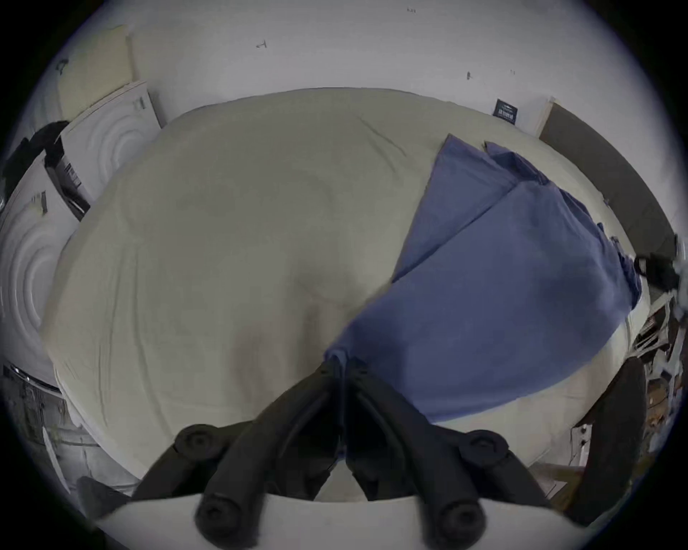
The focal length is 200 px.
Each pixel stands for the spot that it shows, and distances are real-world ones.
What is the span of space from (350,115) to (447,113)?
0.373m

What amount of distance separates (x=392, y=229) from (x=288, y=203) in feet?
0.330

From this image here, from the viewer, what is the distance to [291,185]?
0.200 meters

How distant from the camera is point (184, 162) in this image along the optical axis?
0.260m

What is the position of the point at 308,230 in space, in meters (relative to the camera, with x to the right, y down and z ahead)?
(-0.031, -0.039, 0.168)

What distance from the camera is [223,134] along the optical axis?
1.025 feet

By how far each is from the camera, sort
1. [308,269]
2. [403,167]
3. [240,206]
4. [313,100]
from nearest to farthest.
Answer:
1. [308,269]
2. [240,206]
3. [403,167]
4. [313,100]

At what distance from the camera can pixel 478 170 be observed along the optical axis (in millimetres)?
235

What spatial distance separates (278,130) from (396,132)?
8.20 inches

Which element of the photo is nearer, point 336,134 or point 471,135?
point 336,134

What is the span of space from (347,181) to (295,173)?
0.206ft

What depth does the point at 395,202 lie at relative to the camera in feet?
0.620

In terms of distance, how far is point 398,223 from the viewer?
17.5 cm

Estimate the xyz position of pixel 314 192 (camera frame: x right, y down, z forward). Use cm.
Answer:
(-3.1, -8.4, 19.3)

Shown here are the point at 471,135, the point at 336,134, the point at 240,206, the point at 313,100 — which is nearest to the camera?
the point at 240,206

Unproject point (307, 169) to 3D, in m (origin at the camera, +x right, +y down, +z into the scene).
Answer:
(-0.044, -0.126, 0.216)

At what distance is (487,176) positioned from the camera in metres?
0.235

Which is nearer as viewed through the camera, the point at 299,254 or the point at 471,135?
the point at 299,254

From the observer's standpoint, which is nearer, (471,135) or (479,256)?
(479,256)

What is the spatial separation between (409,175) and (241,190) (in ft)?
0.643

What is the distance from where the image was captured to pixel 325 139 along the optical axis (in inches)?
10.29

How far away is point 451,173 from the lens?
0.229 m

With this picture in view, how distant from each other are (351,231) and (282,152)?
180 millimetres
